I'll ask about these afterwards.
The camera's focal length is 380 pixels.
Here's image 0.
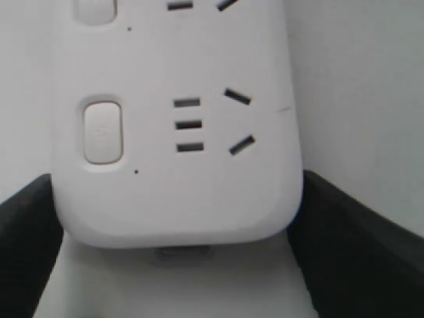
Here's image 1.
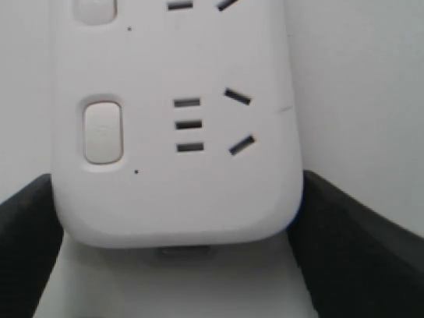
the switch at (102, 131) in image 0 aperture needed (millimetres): 11
